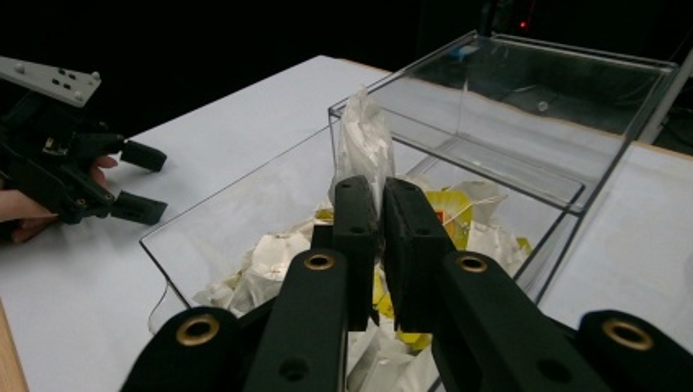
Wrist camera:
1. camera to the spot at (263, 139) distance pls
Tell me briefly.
Roughly 42.9 cm.
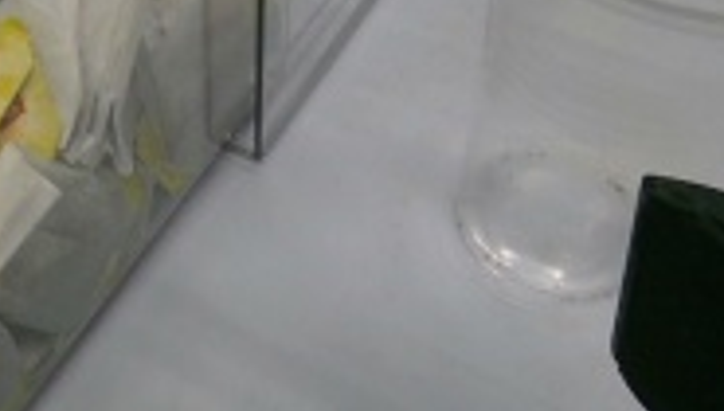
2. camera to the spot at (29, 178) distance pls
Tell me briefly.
Roughly 15.3 cm.
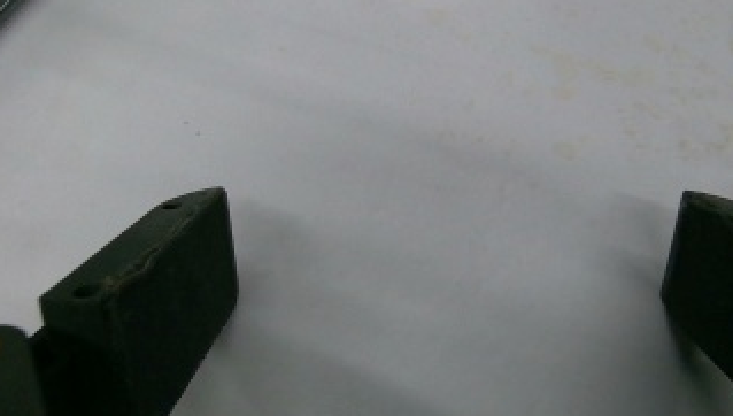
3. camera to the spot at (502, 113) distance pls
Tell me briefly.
Roughly 11.8 cm.
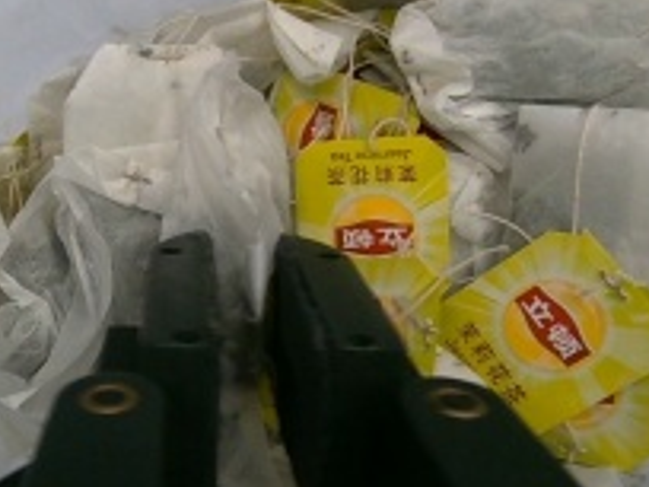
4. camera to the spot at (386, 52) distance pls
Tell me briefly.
Roughly 14.7 cm.
